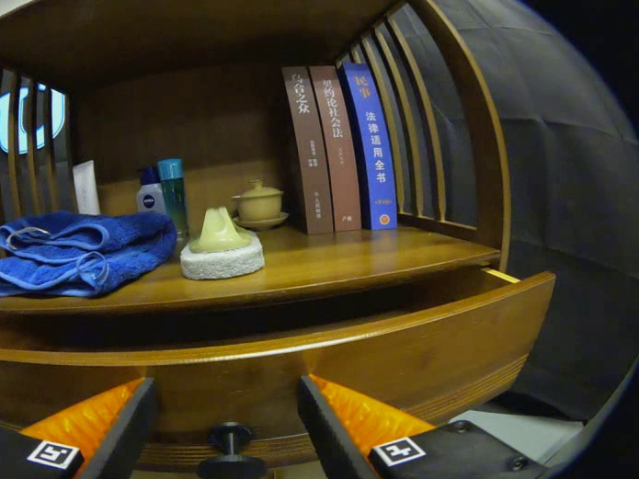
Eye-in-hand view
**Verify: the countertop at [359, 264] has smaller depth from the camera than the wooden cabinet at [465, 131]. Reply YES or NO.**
YES

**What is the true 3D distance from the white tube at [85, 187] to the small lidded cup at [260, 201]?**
28.7 cm

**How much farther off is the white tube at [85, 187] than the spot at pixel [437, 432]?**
29.3 cm

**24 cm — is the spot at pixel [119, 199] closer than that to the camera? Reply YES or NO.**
NO

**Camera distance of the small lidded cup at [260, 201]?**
43.3 cm

